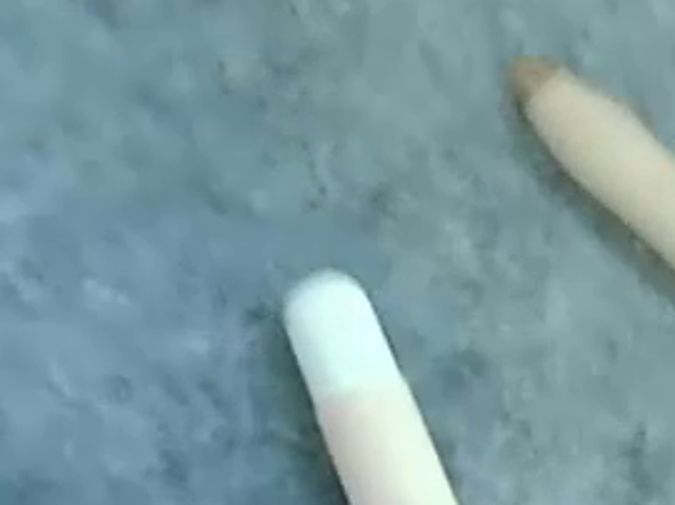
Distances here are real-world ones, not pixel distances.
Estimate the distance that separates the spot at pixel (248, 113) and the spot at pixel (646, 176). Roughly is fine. 2 inches.
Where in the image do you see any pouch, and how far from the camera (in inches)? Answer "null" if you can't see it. null
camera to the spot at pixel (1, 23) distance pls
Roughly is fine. 6 inches.
